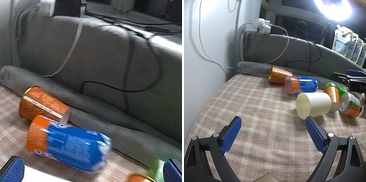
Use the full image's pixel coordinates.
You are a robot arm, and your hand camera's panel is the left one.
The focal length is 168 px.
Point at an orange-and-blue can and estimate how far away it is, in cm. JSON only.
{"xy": [67, 145], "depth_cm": 23.0}
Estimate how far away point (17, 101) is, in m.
0.374
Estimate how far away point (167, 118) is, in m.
0.271
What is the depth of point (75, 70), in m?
0.336
